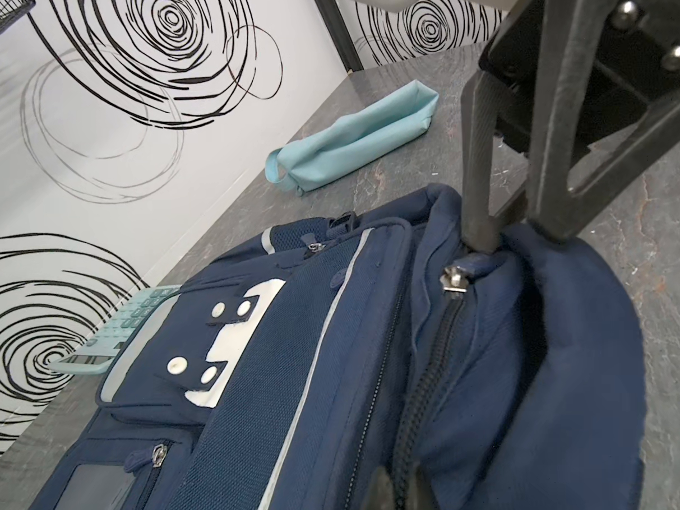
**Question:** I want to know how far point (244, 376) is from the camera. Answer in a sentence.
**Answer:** Point (244, 376) sits about 237 mm away.

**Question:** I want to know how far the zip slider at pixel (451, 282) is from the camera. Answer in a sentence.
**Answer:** The zip slider at pixel (451, 282) sits about 133 mm away.

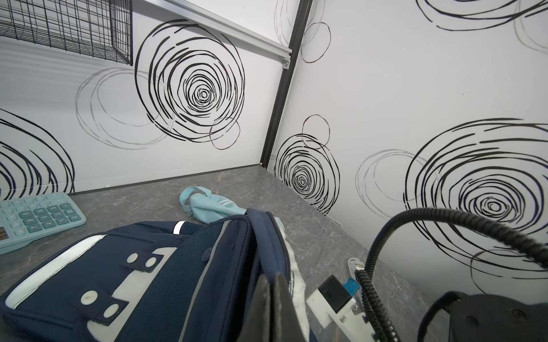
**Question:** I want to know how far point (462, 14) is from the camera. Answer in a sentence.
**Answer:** Point (462, 14) sits about 411 mm away.

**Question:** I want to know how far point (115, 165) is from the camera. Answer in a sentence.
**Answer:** Point (115, 165) sits about 514 mm away.

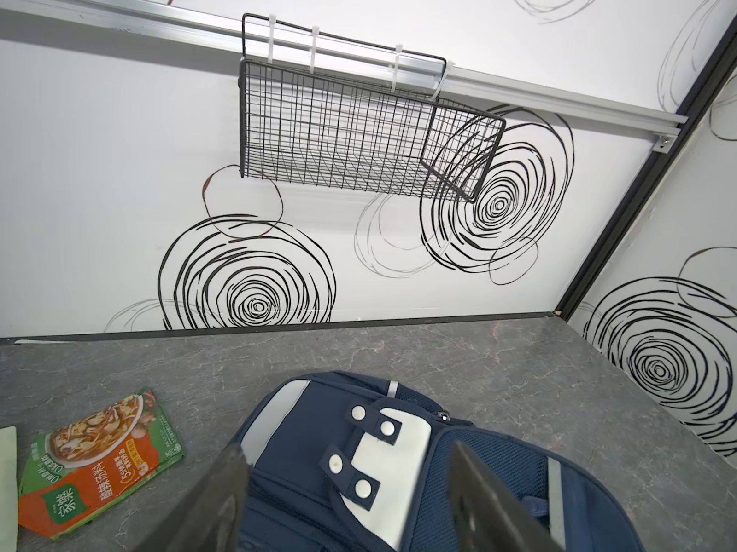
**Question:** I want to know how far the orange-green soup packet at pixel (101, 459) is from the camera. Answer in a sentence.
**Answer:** The orange-green soup packet at pixel (101, 459) sits about 333 mm away.

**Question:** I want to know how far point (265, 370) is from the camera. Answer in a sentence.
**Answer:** Point (265, 370) sits about 489 mm away.

